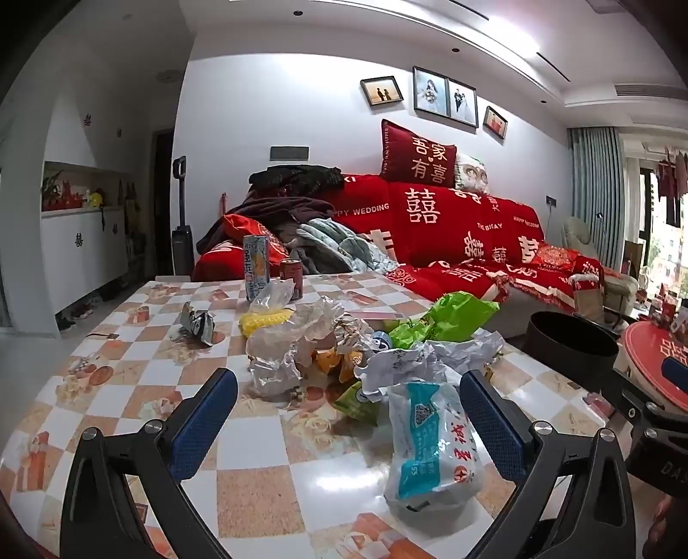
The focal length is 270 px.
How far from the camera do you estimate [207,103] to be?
4.179 feet

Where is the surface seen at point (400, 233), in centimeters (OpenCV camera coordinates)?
(32.3, -36.4, 154.5)

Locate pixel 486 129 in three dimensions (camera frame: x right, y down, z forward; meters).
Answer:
(1.271, -1.493, 1.818)

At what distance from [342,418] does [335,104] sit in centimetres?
192.2

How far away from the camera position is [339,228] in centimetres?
106.2

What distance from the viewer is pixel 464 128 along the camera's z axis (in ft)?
5.81

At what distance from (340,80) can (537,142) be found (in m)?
2.21

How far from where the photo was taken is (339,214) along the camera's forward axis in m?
1.47

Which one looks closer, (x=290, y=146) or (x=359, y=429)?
(x=359, y=429)

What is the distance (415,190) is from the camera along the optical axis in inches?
62.50

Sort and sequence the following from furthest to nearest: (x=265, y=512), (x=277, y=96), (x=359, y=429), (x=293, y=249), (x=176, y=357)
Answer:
1. (x=277, y=96)
2. (x=293, y=249)
3. (x=176, y=357)
4. (x=359, y=429)
5. (x=265, y=512)

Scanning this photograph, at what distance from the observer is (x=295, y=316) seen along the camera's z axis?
1.018 ft

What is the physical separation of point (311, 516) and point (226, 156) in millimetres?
1845

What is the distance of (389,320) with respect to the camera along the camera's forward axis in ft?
1.32

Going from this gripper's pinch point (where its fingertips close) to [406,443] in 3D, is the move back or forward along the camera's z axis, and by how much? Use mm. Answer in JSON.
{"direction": "forward", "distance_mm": 51}

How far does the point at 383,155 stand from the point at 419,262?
75.3cm

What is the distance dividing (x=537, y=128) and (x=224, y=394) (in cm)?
343.4

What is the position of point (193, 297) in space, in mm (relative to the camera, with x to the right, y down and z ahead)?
(-376, 7, 576)

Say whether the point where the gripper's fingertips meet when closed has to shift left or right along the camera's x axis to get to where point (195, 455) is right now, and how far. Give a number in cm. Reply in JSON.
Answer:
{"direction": "left", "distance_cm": 4.9}

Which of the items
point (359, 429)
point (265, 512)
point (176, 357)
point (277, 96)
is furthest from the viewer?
point (277, 96)

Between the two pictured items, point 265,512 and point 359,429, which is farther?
point 359,429

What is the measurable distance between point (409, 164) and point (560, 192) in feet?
7.73

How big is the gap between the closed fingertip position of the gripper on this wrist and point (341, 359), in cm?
16.1

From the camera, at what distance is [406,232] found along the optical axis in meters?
1.55

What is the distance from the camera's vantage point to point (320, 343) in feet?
0.97

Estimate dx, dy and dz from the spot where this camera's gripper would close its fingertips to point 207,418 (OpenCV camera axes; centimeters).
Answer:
(-4.9, 0.9, -5.3)

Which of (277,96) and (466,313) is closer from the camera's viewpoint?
(466,313)
